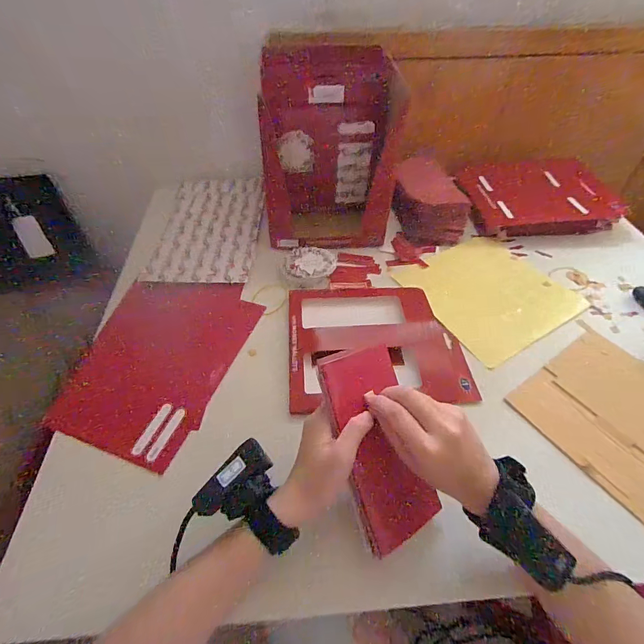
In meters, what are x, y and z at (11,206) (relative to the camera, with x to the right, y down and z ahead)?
(-0.404, -0.150, 0.465)

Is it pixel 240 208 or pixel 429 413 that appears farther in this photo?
pixel 240 208

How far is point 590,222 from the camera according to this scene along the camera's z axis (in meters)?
0.672

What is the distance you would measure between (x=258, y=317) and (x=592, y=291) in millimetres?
532

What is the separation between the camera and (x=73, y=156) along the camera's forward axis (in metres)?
0.586

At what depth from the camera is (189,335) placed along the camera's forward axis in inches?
18.72

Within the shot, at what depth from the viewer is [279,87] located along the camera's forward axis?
55.5 centimetres

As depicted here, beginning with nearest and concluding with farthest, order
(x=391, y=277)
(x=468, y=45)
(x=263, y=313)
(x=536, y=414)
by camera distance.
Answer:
(x=536, y=414)
(x=263, y=313)
(x=391, y=277)
(x=468, y=45)

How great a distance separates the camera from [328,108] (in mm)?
579

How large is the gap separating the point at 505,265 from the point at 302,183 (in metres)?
0.376

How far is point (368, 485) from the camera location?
1.046 ft

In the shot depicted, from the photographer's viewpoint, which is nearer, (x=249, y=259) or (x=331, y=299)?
(x=331, y=299)

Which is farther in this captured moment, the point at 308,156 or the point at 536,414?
the point at 308,156

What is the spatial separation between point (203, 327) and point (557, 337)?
0.494 m

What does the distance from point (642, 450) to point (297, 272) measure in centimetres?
48.1

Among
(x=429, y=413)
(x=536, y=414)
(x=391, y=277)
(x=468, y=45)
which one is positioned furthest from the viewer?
(x=468, y=45)

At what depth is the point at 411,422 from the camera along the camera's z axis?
0.290 metres

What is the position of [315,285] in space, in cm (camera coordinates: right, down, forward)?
(-1.1, -5.8, 57.0)

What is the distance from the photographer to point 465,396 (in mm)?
441

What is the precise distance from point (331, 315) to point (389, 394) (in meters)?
0.226

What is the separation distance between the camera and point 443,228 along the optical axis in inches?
25.76

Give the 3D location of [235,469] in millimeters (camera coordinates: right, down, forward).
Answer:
(-74, 127, 307)

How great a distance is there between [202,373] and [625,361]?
1.820 ft
